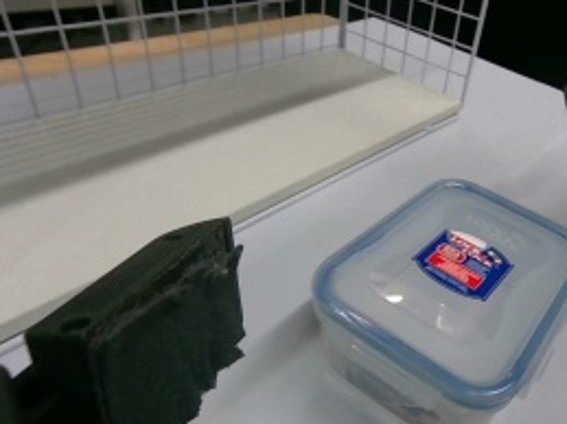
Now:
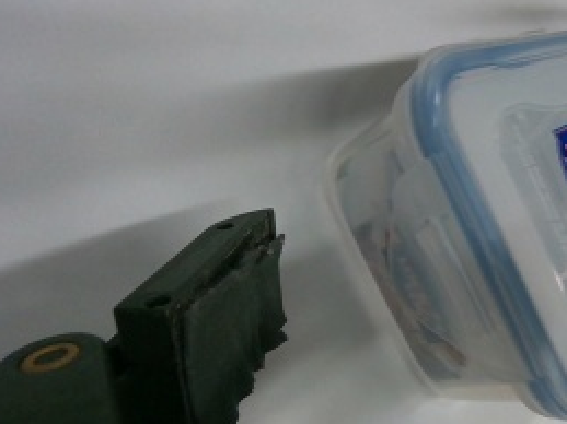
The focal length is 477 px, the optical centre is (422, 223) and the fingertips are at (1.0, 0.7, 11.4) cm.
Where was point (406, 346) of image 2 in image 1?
out of view
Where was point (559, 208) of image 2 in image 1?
[430, 296]
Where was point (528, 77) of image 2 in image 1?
[388, 241]
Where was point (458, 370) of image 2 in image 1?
[441, 422]
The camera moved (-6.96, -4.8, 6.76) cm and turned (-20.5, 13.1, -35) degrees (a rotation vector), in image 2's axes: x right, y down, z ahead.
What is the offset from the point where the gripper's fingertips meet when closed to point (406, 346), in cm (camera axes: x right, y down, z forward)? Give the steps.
Same point in image 1: out of view, so can't triangulate
Depth ≈ 14.1 cm
Right of the camera = (x - centre x) * depth / focal length = (406 - 422) * 14.1 / 477 = -0.5 cm
Down from the camera = (y - centre y) * depth / focal length = (346 - 223) * 14.1 / 477 = 3.6 cm
From the fingertips = (right, down, depth) - fingertips = (-0.5, 3.6, 14.1) - (1.0, 0.7, 11.4) = (-1.5, 2.9, 2.7) cm
Between the fingers? no
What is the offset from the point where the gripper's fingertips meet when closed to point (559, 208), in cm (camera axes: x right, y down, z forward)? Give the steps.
Same point in image 1: (430, 296)
Lens distortion: small
Corrected for the turn = (430, 296) rotated by (20.5, -13.1, 35) degrees = (332, 90)
Shift in x = 332 - 559 = -227 px
Pixels from centre = 332 - 422 = -90 px
Depth = (focal length * move right - pixels from centre * move ahead) / shift = (477 * (-6.96) - (-90) * 6.76) / (-227) = (-3319.92 - (-608.4)) / (-227) = -2711.52 / (-227) = 11.9 cm
Right of the camera = (x - centre x) * depth / focal length = (559 - 422) * 11.9 / 477 = 3.4 cm
Down from the camera = (y - centre y) * depth / focal length = (208 - 223) * 11.9 / 477 = -0.4 cm
From the fingertips = (right, down, depth) - fingertips = (3.4, -0.4, 11.9) - (1.0, 0.7, 11.4) = (2.4, -1.1, 0.5) cm
Between the fingers? maybe
